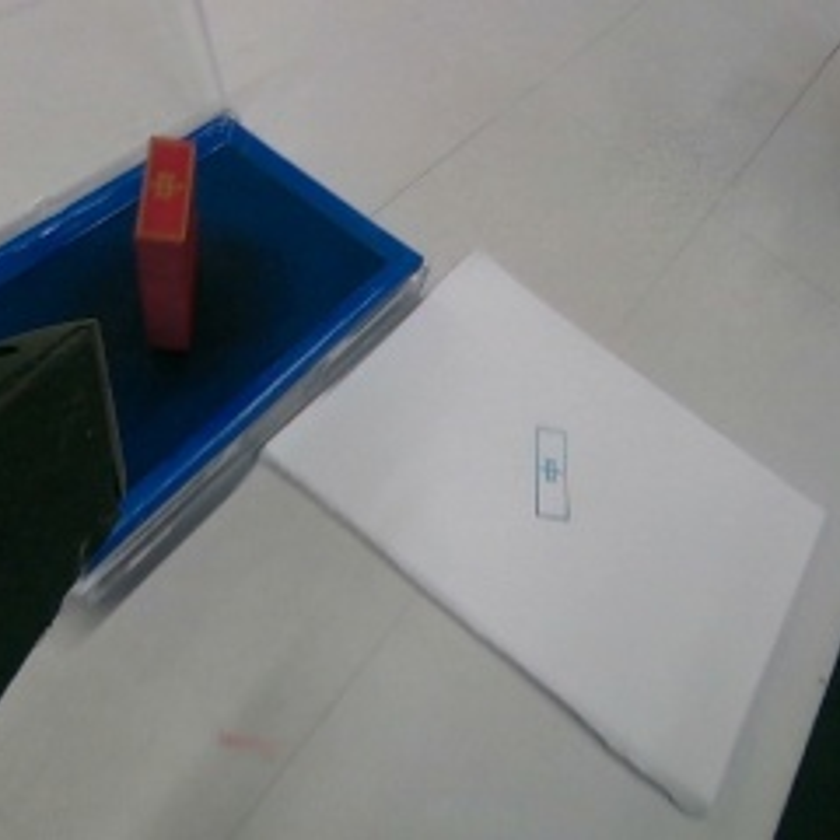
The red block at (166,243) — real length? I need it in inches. roughly 2.0 inches
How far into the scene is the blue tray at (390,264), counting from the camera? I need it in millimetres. roughly 233 millimetres
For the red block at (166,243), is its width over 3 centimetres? no
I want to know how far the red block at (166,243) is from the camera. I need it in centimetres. roughly 16.5 centimetres
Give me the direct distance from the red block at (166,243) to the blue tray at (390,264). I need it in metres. roughly 0.082 metres
